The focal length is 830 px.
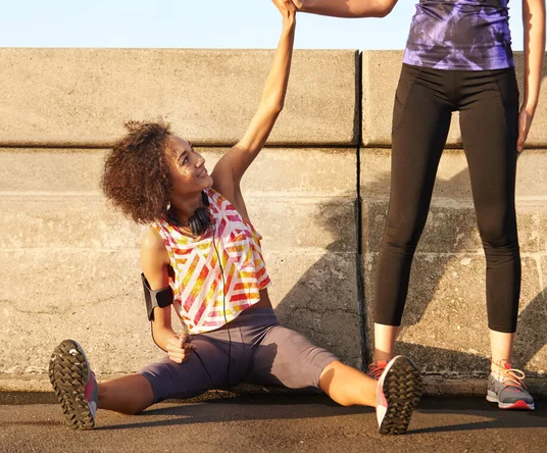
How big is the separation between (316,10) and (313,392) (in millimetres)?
1937

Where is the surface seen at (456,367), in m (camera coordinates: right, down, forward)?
(1.01, 0.78, 4.61)

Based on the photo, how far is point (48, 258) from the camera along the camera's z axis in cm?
493

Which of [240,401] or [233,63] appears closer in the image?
[240,401]

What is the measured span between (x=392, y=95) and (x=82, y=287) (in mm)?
2183

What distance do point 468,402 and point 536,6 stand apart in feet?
6.42

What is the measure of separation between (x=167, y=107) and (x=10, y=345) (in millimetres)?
1700

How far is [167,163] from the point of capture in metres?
3.98

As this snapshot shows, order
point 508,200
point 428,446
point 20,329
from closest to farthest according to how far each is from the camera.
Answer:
point 428,446
point 508,200
point 20,329

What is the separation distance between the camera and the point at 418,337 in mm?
4697

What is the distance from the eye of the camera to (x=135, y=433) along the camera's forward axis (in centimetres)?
333

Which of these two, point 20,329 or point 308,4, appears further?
point 20,329

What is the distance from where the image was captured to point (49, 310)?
4813mm

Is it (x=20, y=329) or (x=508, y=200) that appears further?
(x=20, y=329)

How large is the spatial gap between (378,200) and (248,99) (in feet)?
3.32

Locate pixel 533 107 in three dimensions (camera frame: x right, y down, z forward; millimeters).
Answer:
(1238, -567, 3958)

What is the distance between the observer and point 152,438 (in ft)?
10.6

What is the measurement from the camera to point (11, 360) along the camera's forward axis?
4.70 meters

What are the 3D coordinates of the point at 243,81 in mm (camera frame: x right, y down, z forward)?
(-187, -901, 5133)

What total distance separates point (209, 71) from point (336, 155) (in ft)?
3.10

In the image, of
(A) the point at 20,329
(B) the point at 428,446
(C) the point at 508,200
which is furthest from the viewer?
(A) the point at 20,329

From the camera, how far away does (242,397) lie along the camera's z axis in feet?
14.2

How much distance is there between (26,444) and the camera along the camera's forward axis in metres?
3.17
